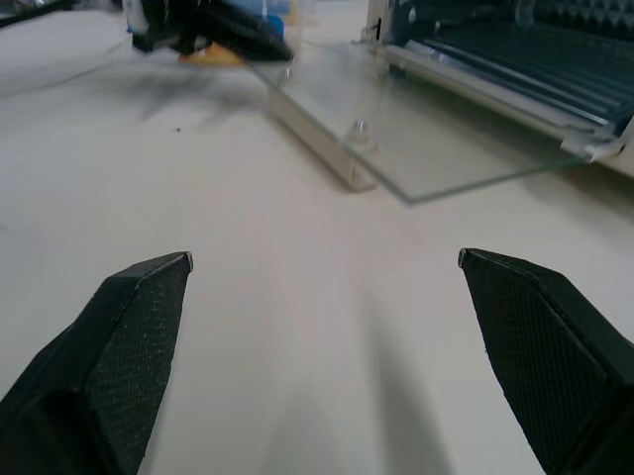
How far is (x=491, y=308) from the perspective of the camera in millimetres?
88

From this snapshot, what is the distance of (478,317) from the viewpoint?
94 millimetres

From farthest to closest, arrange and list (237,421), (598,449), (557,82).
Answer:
1. (557,82)
2. (237,421)
3. (598,449)

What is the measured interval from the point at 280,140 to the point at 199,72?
149 millimetres

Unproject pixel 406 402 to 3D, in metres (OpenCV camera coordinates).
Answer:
(0.031, 0.054, 0.126)

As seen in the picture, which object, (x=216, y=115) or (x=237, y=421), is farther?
(x=216, y=115)

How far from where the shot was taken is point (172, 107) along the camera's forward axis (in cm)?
29.6

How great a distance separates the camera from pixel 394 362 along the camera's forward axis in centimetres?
13.8

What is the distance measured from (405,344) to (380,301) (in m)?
0.023

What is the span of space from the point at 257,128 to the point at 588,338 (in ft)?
0.825

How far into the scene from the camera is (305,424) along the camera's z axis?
120 mm

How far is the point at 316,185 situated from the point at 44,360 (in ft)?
0.603

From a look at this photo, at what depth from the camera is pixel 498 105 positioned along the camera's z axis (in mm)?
247

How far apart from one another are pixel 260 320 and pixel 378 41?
301mm

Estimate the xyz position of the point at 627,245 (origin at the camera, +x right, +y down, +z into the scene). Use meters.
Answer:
(0.163, 0.005, 0.199)

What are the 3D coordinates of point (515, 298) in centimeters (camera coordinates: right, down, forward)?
(4.1, 1.2, 7.7)

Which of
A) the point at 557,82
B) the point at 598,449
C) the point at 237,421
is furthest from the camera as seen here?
the point at 557,82

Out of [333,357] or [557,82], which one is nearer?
[333,357]

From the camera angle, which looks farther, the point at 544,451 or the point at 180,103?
the point at 180,103

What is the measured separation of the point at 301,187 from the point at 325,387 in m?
0.127

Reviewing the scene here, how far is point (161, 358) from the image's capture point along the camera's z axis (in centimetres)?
8.1

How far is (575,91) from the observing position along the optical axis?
0.253m

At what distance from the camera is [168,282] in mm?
88
